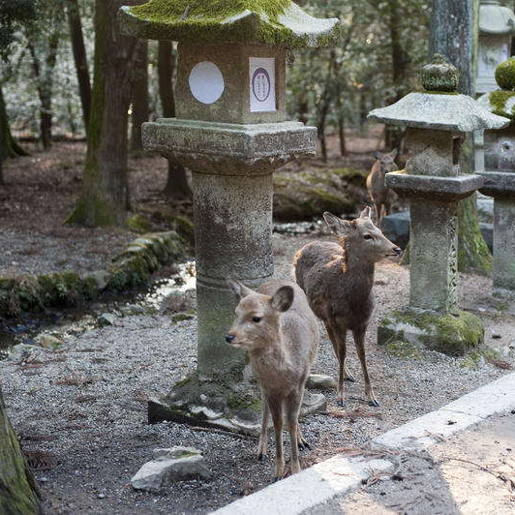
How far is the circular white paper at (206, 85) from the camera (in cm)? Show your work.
Edge pixels: (206, 61), (206, 104)
Actual size ≈ 29.0 cm
Size in the image = 104 − 61 = 43 px
Focal length ≈ 840 px
Depth = focal length × actual size ÷ size in the image = 840 × 29.0 ÷ 43 = 566.5 cm
